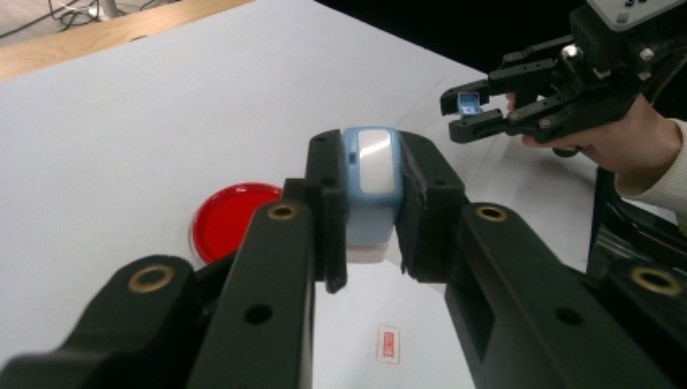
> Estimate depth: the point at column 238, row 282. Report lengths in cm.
5.9 cm
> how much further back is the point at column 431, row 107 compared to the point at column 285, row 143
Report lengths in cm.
8.4 cm
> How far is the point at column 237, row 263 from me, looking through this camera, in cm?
6.4 cm
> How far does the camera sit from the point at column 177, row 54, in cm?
39.9 cm
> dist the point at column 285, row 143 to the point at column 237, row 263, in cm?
26.3 cm
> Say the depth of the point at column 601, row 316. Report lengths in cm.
5.2 cm
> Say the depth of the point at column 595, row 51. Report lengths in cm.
22.8 cm
